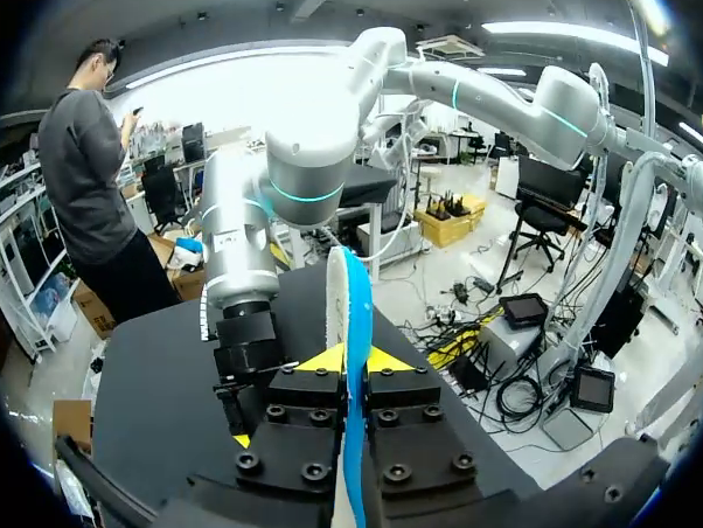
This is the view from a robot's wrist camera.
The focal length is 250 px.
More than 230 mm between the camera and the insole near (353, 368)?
No
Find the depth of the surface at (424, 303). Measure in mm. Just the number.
1589
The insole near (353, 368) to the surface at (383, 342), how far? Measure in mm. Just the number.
347
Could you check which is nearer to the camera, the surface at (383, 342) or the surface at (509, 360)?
surface at (383, 342)
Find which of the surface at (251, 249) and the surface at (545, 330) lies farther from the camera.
surface at (545, 330)
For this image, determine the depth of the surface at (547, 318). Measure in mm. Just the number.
870
